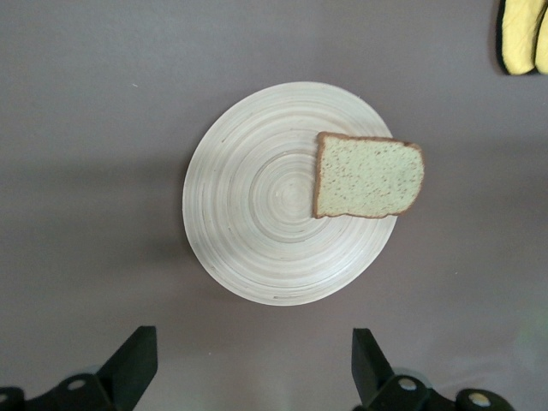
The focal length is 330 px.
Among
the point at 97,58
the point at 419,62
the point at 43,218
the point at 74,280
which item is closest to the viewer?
the point at 97,58

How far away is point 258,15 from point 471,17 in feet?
1.008

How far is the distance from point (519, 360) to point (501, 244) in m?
0.338

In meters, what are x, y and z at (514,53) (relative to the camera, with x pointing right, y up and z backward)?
(0.346, 0.227, -0.479)

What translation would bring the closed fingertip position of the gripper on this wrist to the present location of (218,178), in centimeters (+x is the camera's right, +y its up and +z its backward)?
(-6.0, 9.9, -23.8)

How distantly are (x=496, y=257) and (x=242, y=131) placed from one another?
0.532 metres

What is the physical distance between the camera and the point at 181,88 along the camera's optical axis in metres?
0.375

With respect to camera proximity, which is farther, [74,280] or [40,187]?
[74,280]

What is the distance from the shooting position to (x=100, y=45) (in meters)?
0.339

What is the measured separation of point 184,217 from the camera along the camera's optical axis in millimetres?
387

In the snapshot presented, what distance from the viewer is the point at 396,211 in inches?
17.83

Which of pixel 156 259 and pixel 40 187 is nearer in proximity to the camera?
pixel 40 187

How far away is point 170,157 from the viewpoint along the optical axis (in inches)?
15.51

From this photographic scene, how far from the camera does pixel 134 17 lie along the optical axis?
0.341 m

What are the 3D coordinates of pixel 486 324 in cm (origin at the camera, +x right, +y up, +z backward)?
(42.8, -23.6, -66.9)

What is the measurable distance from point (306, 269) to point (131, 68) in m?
0.336

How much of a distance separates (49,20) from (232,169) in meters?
0.231

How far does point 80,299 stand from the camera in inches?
16.05

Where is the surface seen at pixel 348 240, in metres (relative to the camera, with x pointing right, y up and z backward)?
(0.106, -0.045, -0.486)

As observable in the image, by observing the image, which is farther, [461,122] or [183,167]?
[461,122]

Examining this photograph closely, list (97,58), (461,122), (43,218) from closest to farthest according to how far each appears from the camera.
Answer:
(97,58) → (43,218) → (461,122)

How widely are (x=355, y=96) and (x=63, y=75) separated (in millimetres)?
321

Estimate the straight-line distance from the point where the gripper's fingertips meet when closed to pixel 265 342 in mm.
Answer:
380

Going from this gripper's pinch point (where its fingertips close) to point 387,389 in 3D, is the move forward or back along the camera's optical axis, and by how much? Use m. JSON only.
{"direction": "back", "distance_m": 0.062}

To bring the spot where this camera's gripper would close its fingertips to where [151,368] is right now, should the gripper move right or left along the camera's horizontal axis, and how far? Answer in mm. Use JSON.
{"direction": "left", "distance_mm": 45}

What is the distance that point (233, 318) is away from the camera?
485mm

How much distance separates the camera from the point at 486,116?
51.2 centimetres
